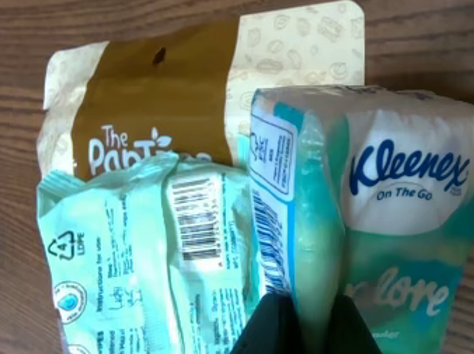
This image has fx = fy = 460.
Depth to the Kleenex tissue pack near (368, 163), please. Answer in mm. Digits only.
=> 80
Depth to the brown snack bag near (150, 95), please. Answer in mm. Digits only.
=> 160
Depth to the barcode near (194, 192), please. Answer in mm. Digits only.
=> 136
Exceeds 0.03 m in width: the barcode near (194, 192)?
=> nope
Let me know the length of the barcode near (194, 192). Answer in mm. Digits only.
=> 27
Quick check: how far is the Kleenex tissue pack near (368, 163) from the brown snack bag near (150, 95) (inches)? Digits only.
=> 4
